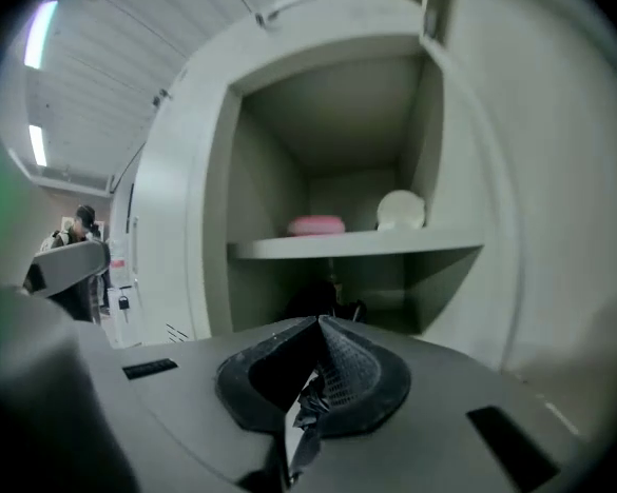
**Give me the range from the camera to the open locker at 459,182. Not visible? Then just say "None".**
Approx. 0.131m

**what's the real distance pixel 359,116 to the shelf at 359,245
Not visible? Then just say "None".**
Approx. 0.274m

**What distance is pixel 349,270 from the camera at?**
Approx. 0.487m

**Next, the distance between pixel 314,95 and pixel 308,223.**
Approx. 0.214m

